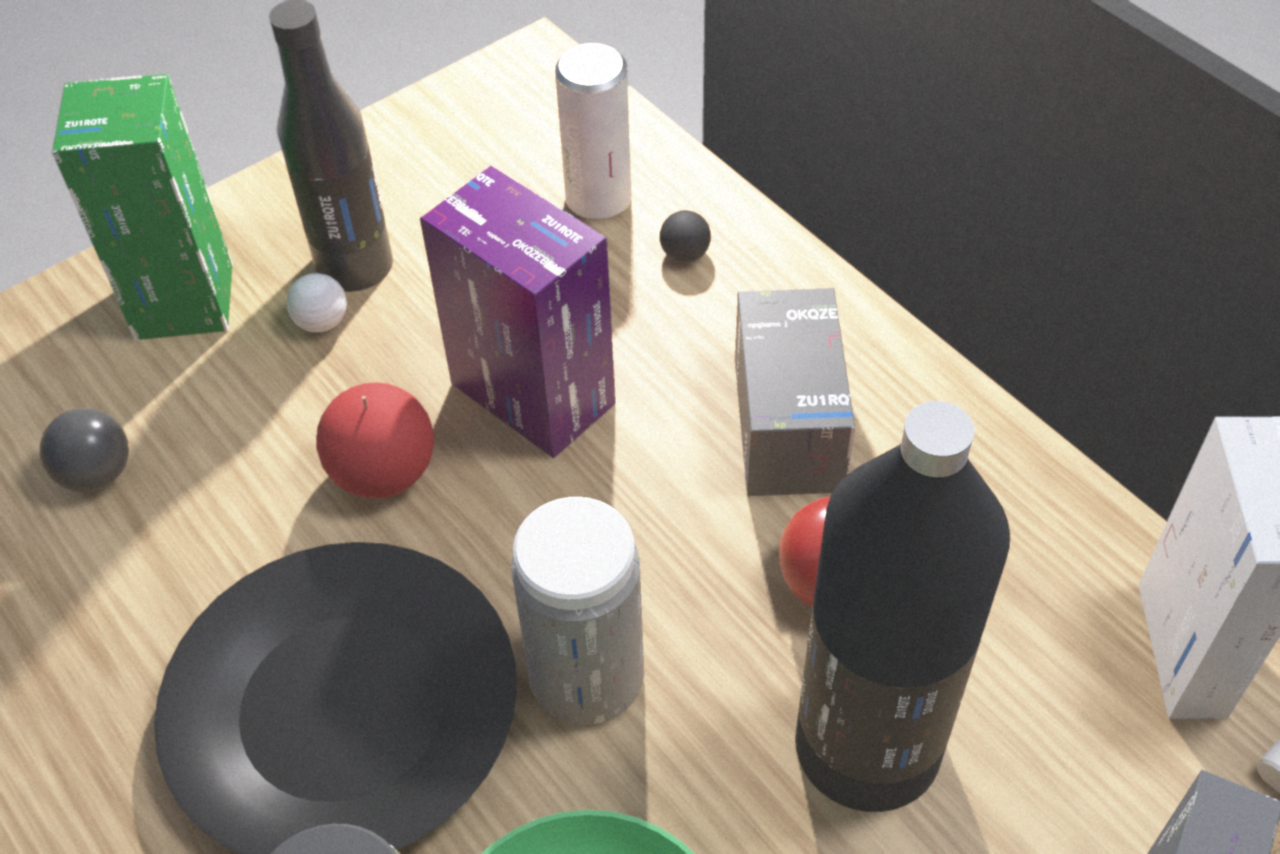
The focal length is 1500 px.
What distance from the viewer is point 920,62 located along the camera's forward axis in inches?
49.54

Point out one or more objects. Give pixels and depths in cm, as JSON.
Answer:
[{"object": "jar", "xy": [580, 609], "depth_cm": 80.3}, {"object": "plate", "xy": [335, 698], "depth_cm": 92.2}]

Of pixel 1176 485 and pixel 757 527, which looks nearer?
pixel 757 527

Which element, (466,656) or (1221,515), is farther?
(466,656)

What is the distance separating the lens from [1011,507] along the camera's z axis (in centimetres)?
100.1

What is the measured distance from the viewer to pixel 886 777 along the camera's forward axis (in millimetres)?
836

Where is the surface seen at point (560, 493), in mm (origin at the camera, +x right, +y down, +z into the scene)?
(-54, 45, 1016)

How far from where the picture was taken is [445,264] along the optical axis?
0.96 m

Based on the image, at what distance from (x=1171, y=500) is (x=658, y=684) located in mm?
585

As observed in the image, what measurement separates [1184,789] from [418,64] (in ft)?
5.86

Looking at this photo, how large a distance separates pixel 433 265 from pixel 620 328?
0.18 metres

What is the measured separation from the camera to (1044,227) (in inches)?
48.85

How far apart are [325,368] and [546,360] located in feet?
0.71

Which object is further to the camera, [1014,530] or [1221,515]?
[1014,530]

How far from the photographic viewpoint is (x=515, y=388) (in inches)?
39.52

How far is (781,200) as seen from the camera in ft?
5.08

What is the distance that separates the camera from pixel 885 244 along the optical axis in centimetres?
143.9

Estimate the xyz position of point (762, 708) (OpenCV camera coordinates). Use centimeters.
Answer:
(7.5, 17.2, 91.6)
